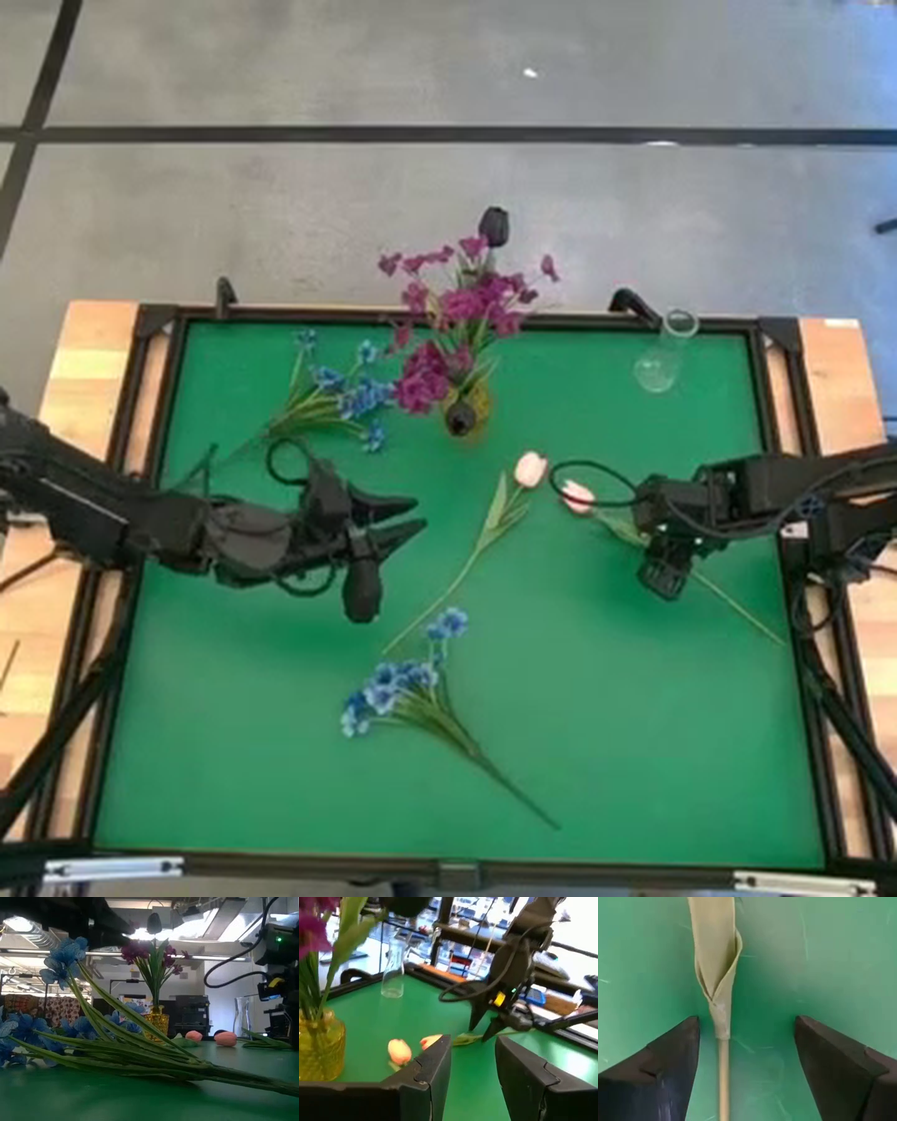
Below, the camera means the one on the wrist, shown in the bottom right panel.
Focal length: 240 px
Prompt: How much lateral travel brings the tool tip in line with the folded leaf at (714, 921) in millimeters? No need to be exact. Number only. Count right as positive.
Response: -15

